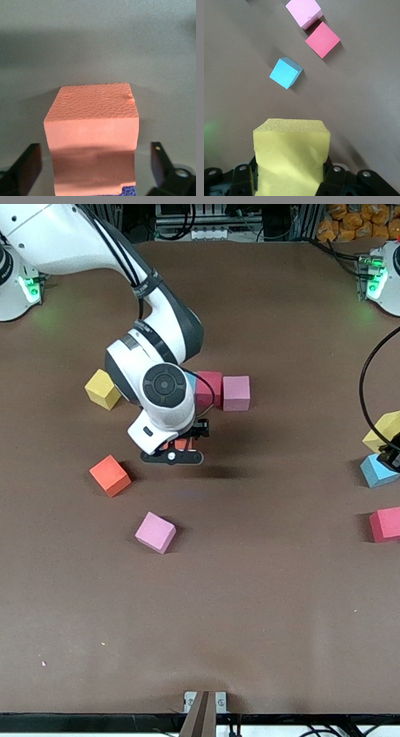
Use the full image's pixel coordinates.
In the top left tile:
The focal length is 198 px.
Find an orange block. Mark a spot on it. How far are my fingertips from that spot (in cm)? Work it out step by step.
Where the fingertips would meet: at (96, 146), depth ≈ 16.4 cm
Orange block: at (91, 130), depth ≈ 11.9 cm
Ahead = object depth - fingertip depth = 11.9 - 16.4 = -4.5 cm
Right of the fingertips ≈ 0.0 cm
Down from the fingertips ≈ -2.6 cm
Distance = sqrt(ahead^2 + right^2 + down^2) = sqrt((-4.5)^2 + 0.0^2 + (-2.6)^2) = 5.2 cm
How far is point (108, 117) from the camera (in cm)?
11.9
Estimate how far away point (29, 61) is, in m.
0.168
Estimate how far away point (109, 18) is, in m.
0.159
